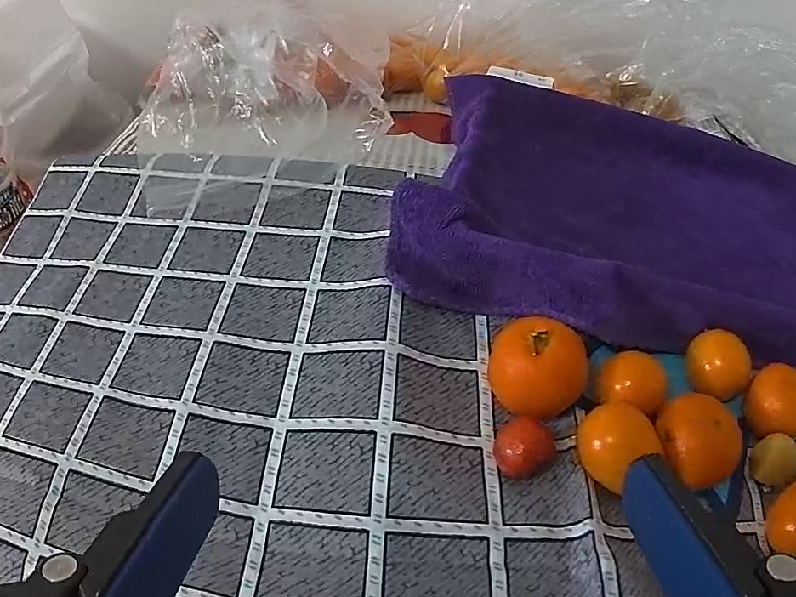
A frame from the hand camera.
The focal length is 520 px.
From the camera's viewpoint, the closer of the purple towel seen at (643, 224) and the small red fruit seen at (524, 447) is the small red fruit.
